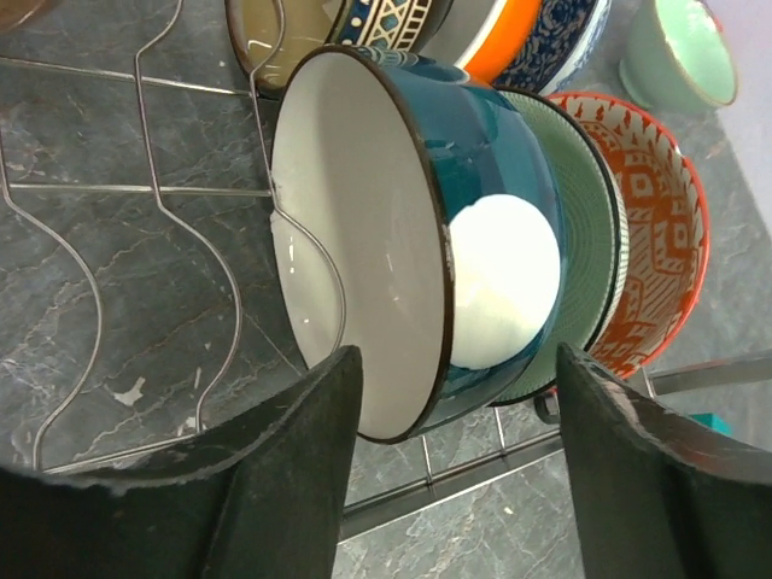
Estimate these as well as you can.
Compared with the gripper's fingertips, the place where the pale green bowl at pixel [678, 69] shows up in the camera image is higher.
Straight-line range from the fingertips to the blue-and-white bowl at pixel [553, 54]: 13.8 cm.
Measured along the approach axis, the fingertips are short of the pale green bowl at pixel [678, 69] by 31.4 cm.
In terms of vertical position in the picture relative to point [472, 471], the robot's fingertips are further up.
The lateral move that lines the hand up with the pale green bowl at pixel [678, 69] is 17.4 cm right.
